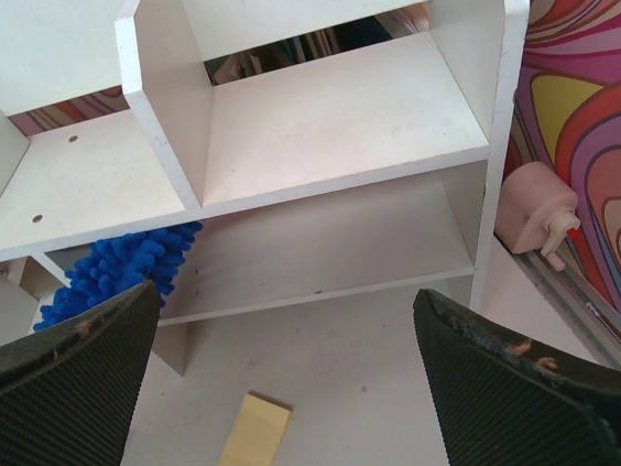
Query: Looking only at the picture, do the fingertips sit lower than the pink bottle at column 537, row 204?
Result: Yes.
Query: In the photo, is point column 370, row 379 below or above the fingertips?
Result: Below.
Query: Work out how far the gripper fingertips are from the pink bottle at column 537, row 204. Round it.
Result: 0.39 meters.
